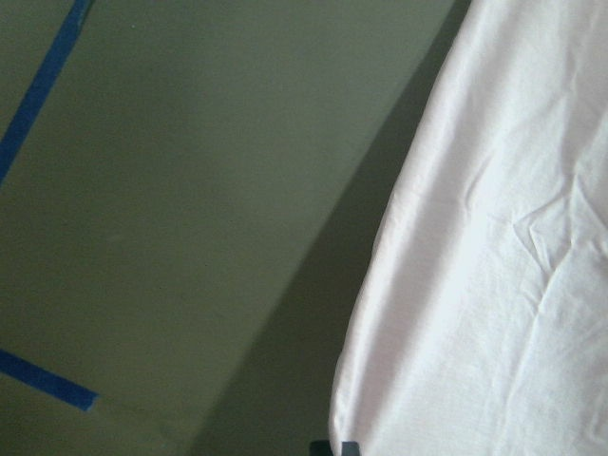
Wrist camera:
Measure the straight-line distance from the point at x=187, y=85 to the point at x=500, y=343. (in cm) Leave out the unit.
20.6
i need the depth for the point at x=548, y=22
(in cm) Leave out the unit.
23.3
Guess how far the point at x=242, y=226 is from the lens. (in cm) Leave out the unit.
22.2
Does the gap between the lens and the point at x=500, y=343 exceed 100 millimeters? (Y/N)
Y
